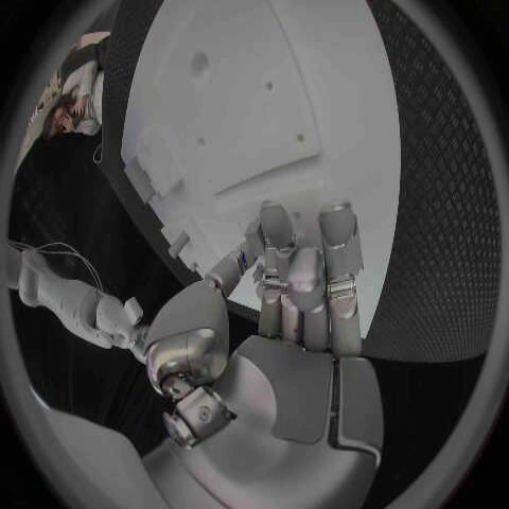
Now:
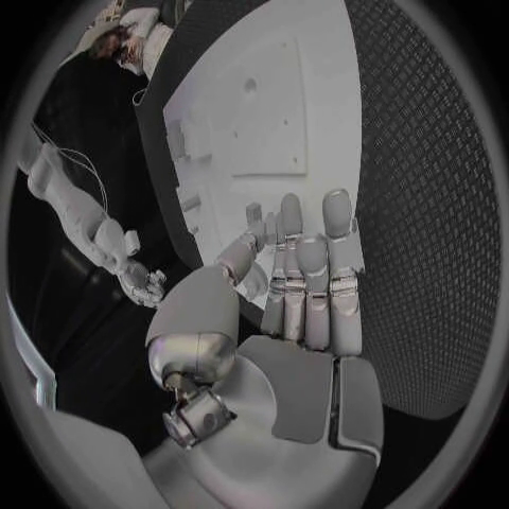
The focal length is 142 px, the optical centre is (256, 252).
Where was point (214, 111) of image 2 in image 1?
[168, 126]
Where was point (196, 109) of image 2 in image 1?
[149, 135]
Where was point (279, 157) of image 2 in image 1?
[272, 144]
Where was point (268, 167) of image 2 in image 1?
[260, 164]
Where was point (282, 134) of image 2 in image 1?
[268, 107]
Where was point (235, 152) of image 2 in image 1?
[209, 163]
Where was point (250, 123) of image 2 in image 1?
[216, 115]
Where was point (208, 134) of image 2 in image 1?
[170, 156]
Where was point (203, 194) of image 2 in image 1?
[188, 228]
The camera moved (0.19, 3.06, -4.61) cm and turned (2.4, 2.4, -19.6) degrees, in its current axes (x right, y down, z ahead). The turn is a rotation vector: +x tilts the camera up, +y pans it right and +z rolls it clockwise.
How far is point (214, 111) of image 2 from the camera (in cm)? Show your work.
In image 1: (168, 126)
Lens distortion: too large to triangulate
Depth ≈ 15.8 cm
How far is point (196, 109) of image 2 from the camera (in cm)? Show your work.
In image 1: (149, 135)
Lens distortion: too large to triangulate
Depth ≈ 17.2 cm
